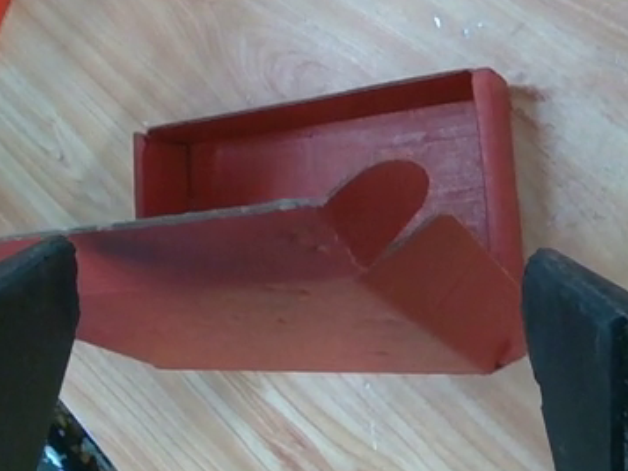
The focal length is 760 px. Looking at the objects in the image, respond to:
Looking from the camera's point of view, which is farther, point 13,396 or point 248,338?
point 248,338

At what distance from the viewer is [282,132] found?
260mm

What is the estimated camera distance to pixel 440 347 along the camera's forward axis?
18.5 centimetres

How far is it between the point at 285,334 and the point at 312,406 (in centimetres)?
8.1

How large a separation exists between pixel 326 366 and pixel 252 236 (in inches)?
3.61

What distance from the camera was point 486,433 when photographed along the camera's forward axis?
0.759 ft

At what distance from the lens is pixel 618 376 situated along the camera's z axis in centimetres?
9.7

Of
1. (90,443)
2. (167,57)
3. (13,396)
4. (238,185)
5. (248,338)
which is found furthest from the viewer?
(90,443)

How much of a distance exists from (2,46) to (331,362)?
0.764ft

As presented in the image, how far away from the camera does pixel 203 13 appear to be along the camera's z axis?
28.5 cm

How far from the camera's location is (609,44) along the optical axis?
0.691ft

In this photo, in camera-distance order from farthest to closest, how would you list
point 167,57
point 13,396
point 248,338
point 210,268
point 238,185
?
1. point 167,57
2. point 238,185
3. point 248,338
4. point 210,268
5. point 13,396

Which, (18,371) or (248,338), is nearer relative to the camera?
(18,371)

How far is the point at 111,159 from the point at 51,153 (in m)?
0.036

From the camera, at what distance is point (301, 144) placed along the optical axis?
257mm

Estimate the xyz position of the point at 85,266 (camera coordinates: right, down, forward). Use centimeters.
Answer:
(-4.9, 0.6, 16.4)

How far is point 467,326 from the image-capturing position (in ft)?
0.606

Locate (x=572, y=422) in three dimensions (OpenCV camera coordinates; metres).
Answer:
(0.039, 0.028, 0.117)

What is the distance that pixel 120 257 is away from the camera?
0.155 metres

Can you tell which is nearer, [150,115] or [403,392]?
[403,392]

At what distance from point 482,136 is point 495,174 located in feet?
0.039

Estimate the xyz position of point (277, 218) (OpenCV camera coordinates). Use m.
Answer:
(-0.006, -0.003, 0.129)

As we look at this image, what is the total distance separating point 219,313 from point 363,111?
0.312 ft
